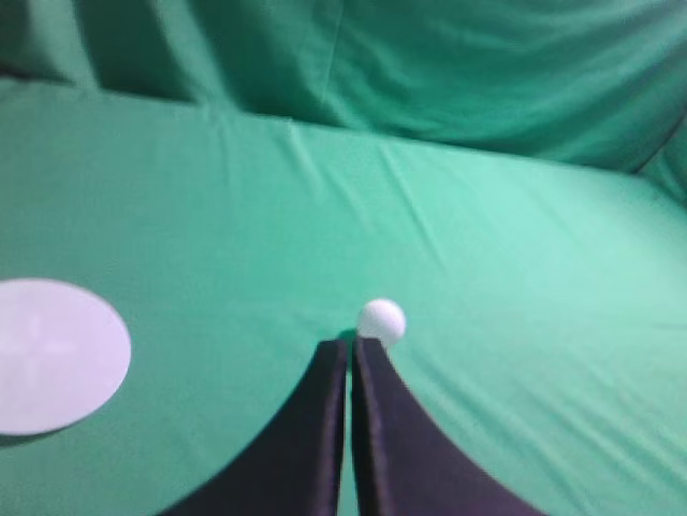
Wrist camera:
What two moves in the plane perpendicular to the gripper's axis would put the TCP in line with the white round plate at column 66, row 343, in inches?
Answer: left 7.4 in / down 4.6 in
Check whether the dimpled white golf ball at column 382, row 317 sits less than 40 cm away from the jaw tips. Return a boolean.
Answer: true
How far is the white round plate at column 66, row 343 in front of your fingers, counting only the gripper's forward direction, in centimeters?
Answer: 20.4 cm
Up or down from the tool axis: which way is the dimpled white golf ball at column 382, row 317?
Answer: down
